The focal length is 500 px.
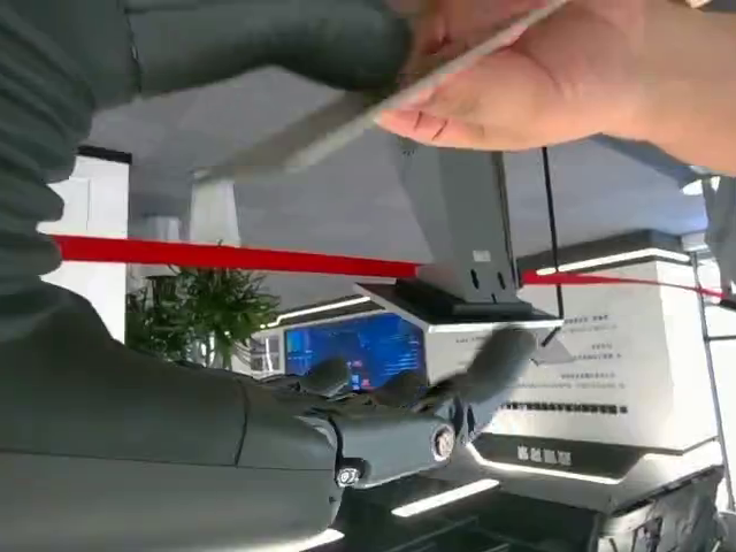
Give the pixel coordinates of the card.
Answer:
(397, 99)

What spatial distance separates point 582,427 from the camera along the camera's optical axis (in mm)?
5243

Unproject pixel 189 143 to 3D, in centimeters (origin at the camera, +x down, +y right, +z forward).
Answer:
(-65.7, -88.1, 250.6)

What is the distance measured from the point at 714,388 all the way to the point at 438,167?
5774 mm

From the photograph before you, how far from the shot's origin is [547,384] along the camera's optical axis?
5606 mm

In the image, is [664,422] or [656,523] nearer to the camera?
[656,523]

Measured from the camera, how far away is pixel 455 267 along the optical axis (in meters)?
1.222

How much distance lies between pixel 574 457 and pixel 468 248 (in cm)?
493.2

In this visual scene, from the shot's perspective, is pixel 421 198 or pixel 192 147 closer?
pixel 421 198

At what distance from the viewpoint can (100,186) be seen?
2496 millimetres

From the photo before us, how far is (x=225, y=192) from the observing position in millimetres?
2874

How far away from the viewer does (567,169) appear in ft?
10.372

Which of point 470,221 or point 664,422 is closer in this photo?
point 470,221

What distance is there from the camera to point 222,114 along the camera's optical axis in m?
2.231

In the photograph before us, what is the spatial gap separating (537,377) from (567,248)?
1536 millimetres

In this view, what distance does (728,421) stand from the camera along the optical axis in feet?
17.477

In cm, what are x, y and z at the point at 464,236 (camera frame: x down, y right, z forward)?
(-10.0, 24.5, 125.6)

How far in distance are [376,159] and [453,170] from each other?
1.569m
